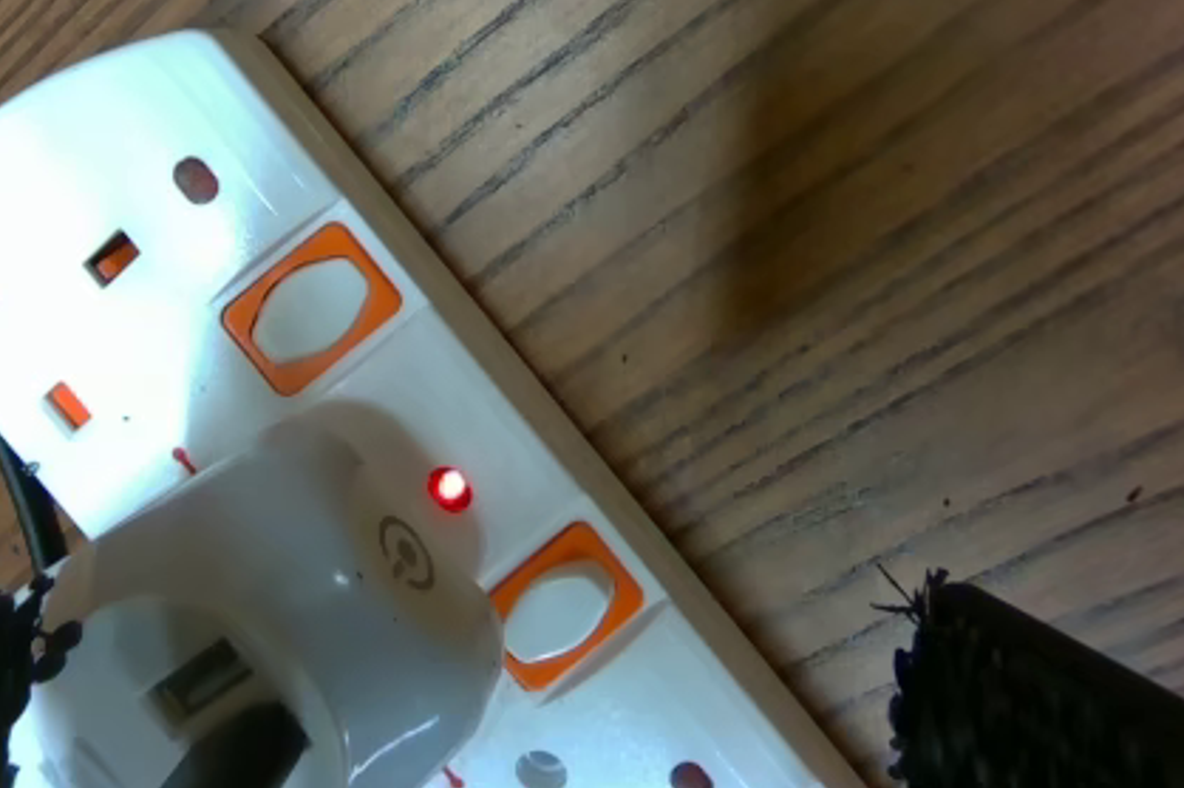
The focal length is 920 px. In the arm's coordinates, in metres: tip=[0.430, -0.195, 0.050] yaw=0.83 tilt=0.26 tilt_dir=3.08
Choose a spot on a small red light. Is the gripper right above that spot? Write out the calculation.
Small red light: pixel (448, 491)
Where the gripper would land: (518, 488)
Gap right in the image ≈ -0.009 m
Gap up in the image ≈ 0.000 m
Image right, in the arm's axes = (cos(yaw), sin(yaw)) = (cos(0.83), sin(0.83)) = (0.675, 0.738)
Image up, in the arm's axes = (-sin(yaw), cos(yaw)) = (-0.738, 0.675)
Move = gap right × image right + gap up × image up = -0.009 × (0.675, 0.738) + 0.000 × (-0.738, 0.675) = (-0.006, -0.007) m
Target = tip + move = (0.430, -0.195) + (-0.006, -0.007) = (0.424, -0.202) m
Length of the move = √((-0.006)² + (-0.007)²) = 0.009 m
Lined up (within 0.02 m)? 0.009 < 0.02, so yes
